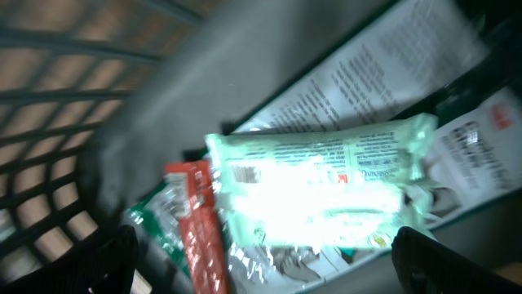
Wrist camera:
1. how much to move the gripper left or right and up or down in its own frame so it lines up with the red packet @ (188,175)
left: 5 cm, down: 3 cm
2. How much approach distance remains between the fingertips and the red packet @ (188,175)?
~10 cm
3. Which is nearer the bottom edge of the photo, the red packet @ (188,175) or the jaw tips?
the jaw tips
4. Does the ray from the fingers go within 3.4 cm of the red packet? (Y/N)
N
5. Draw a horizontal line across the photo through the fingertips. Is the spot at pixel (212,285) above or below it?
below
